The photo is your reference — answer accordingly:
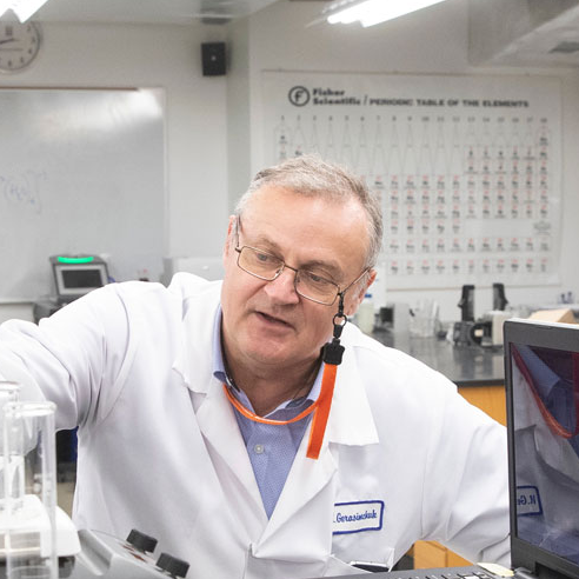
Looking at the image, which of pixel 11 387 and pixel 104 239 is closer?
pixel 11 387

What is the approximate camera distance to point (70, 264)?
6447mm

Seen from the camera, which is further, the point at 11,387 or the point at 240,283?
the point at 240,283

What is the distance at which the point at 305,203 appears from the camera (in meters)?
1.86

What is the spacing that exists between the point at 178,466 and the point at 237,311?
0.26 metres

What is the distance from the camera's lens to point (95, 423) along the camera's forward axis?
199 centimetres

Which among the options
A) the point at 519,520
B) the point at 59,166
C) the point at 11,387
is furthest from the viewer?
the point at 59,166

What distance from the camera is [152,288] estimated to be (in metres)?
2.08

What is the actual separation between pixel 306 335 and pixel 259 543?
1.06ft

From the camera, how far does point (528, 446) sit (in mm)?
1342

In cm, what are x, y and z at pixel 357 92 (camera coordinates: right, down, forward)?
(36, -108, 698)

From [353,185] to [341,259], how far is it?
140 mm

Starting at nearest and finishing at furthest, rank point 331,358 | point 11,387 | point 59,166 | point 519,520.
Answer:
point 11,387 → point 519,520 → point 331,358 → point 59,166

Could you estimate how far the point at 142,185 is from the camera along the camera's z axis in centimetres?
682

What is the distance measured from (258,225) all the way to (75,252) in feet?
16.1

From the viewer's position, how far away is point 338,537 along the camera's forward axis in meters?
1.84

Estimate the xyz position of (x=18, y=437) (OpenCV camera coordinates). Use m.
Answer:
(-0.22, 0.12, 0.98)

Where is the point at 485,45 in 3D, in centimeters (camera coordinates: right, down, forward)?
(105, -132, 694)

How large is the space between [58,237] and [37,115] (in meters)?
0.65

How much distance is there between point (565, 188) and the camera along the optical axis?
7.38 m

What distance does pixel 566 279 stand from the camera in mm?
7433

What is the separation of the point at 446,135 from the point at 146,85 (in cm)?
171

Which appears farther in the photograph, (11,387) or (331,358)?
(331,358)
